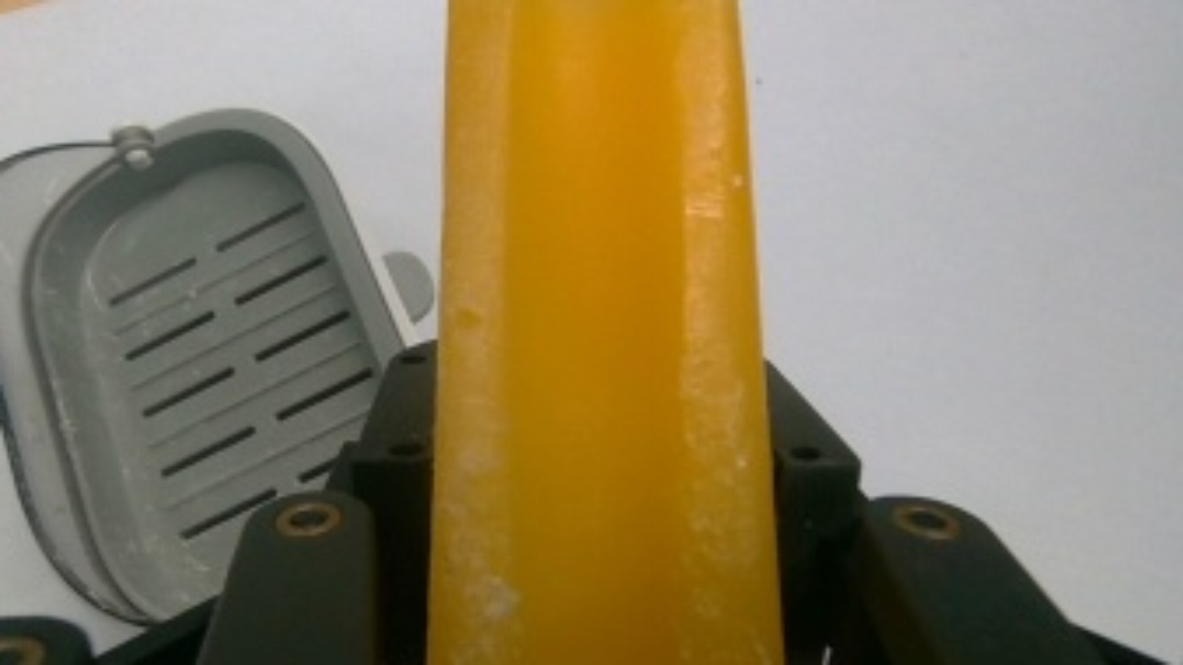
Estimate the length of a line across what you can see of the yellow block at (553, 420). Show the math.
Physical span ≈ 3.2 cm
Opposite edges: (439, 420), (764, 420)
Span in pixels = 764 − 439 = 325 px
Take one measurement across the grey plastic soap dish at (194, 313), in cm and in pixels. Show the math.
Physical span ≈ 9.4 cm
Opposite edges: (11, 465), (330, 175)
Span in pixels = √((330 − 11)² + (465 − 175)²) = 431 px
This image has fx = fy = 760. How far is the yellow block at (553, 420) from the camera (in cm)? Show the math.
Distance = focal length × physical span / span in pixels = 760 × 3.2 / 325 = 7.5 cm
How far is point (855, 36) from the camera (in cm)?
29.2
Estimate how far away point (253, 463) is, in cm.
17.8
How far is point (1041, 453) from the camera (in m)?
0.243
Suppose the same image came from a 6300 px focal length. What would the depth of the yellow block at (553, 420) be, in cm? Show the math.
Distance = focal length × physical span / span in pixels = 6300 × 3.2 / 325 = 62.0 cm
